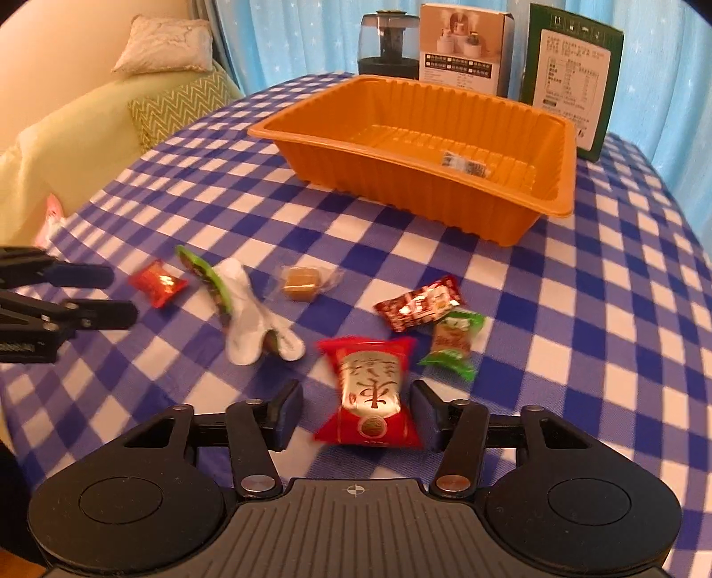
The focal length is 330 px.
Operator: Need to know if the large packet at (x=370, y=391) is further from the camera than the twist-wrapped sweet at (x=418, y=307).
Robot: No
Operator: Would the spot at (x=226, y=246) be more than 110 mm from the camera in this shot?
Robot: Yes
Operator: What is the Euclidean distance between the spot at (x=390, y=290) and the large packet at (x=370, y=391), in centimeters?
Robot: Approximately 9.1 cm
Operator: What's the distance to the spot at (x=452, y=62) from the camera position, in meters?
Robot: Approximately 0.404 m
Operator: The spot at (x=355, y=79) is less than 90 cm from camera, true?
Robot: Yes
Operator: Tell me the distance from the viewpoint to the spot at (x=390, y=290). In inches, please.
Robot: Approximately 8.6 in
